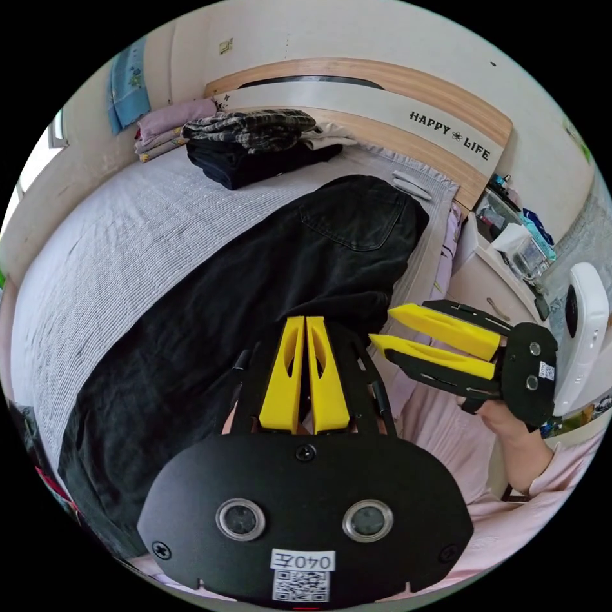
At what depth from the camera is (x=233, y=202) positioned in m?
0.473

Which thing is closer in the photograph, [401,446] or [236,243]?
[401,446]

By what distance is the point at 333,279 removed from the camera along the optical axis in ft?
0.991

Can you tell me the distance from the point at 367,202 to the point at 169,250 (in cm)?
50.6

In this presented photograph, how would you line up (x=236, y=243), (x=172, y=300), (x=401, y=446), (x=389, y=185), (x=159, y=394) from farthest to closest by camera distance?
1. (x=389, y=185)
2. (x=236, y=243)
3. (x=172, y=300)
4. (x=159, y=394)
5. (x=401, y=446)

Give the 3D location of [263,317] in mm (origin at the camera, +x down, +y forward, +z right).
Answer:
(17, 260, -62)

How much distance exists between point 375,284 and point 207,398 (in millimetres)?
310

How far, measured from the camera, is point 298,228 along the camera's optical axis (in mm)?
350

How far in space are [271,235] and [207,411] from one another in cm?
31.4

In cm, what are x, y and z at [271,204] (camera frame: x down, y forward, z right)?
(-29.3, 47.3, -9.8)

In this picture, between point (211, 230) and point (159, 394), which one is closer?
point (159, 394)

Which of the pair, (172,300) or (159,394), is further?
(172,300)

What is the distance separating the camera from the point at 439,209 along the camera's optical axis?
0.585m

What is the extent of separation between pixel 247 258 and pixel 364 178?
405 mm

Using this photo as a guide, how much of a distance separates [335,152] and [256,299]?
3.015 ft

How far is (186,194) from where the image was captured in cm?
50.9

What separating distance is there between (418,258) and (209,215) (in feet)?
1.897

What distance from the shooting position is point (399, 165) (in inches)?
28.14

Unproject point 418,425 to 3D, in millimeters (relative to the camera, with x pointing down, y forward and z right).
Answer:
(250, 287, 238)

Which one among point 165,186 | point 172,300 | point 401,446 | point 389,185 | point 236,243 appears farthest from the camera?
point 165,186

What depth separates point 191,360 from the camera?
22.3 cm

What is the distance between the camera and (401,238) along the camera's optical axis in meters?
0.347

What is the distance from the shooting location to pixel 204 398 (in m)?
0.202
